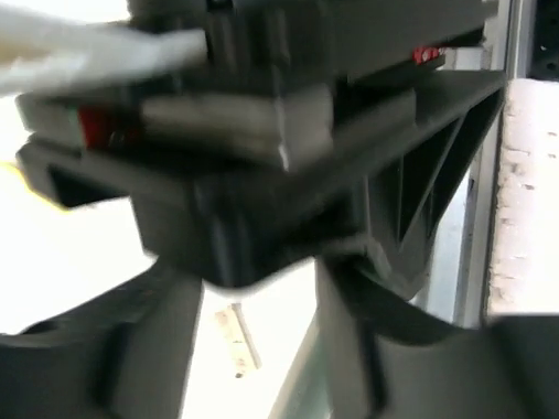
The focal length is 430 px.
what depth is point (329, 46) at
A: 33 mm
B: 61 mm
B
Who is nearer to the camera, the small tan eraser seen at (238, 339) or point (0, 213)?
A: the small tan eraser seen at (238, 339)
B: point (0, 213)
A
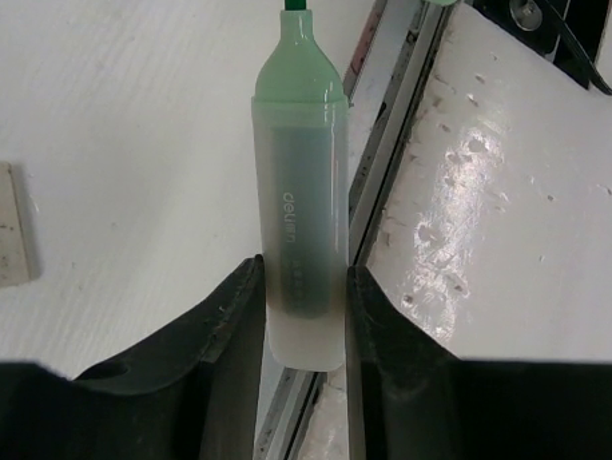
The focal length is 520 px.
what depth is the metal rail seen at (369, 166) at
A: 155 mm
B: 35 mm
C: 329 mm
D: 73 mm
C
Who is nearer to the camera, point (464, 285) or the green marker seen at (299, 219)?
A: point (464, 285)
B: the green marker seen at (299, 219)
B
